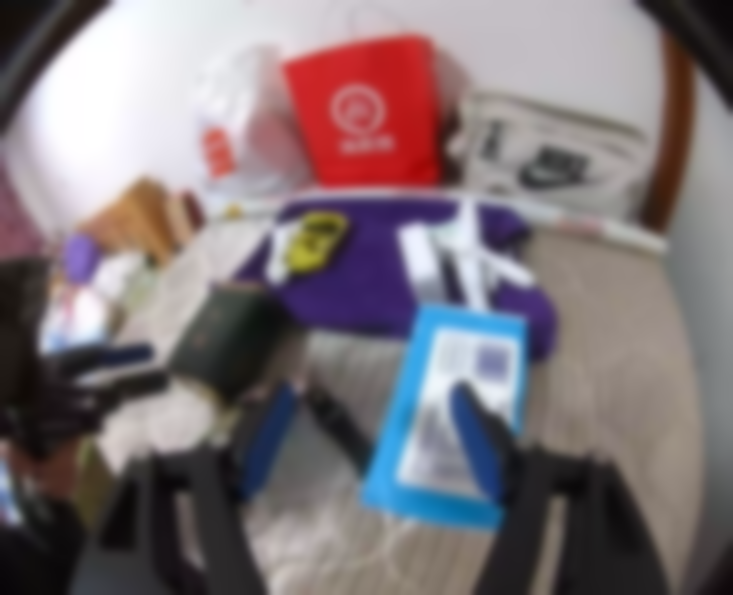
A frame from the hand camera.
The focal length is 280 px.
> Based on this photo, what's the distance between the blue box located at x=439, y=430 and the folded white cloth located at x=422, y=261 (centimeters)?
~15.6 cm
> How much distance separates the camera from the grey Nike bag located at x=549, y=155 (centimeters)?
I'd say 29.4 cm.
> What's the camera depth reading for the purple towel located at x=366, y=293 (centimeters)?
The purple towel located at x=366, y=293 sits about 31.4 cm away.
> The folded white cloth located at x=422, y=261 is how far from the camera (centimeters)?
Maybe 25.8 cm.
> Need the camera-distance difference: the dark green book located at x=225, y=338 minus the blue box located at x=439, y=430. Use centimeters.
by 7.4 cm
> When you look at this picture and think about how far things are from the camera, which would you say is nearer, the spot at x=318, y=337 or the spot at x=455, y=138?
The spot at x=318, y=337 is nearer the lens.
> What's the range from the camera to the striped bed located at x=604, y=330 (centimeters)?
About 23.4 cm from the camera.
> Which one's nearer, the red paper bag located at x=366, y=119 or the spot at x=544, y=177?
The nearer one is the spot at x=544, y=177.
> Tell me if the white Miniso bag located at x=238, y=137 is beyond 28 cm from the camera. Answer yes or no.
yes
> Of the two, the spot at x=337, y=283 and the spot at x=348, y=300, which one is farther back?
It would be the spot at x=337, y=283.
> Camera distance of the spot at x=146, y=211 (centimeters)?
70.7 cm from the camera.
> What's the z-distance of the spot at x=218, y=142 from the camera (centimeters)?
The spot at x=218, y=142 sits about 39.3 cm away.
